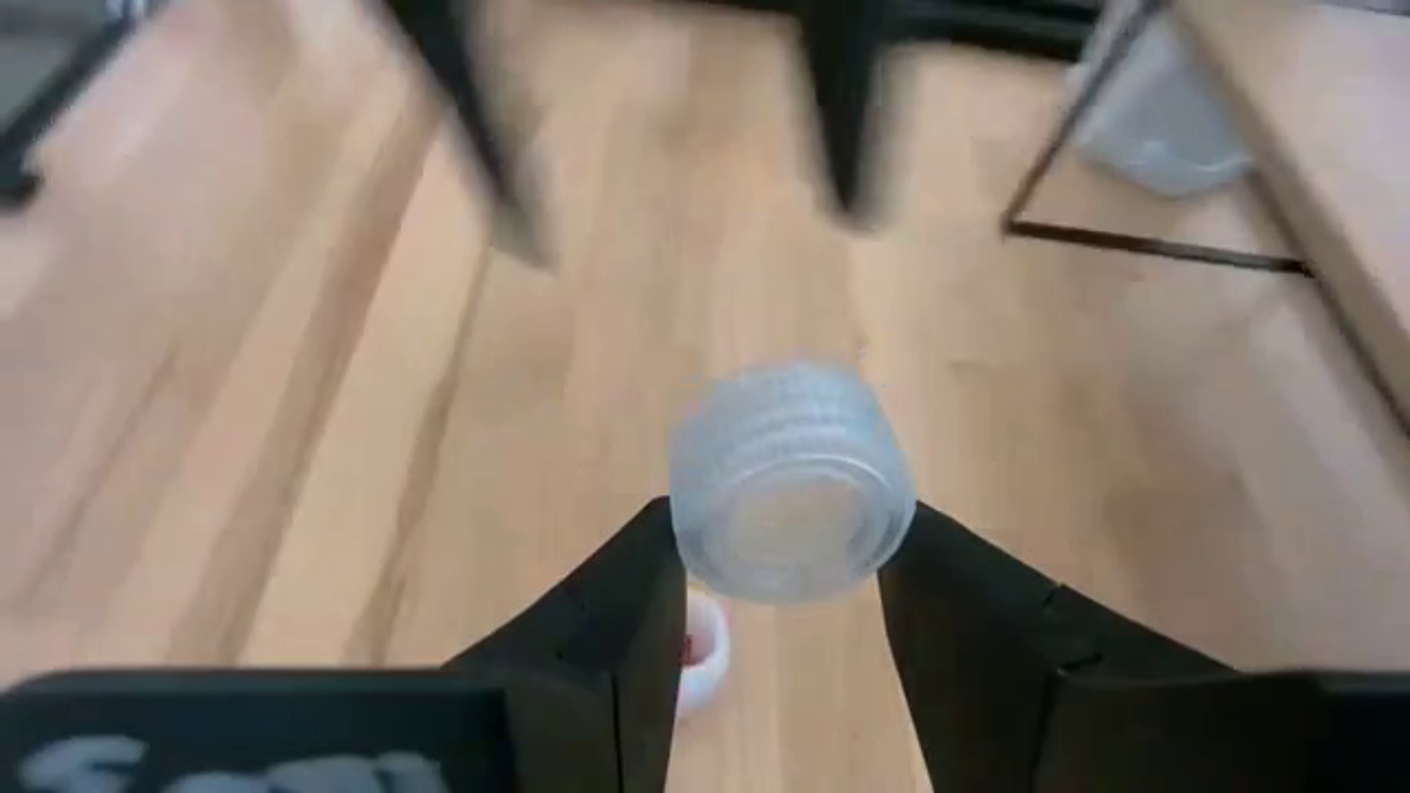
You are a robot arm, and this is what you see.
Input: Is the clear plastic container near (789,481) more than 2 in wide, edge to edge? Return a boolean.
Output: False
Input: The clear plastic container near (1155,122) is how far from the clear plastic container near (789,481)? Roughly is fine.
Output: Around 19 in.
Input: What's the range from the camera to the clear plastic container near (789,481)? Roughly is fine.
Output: Around 3 in.
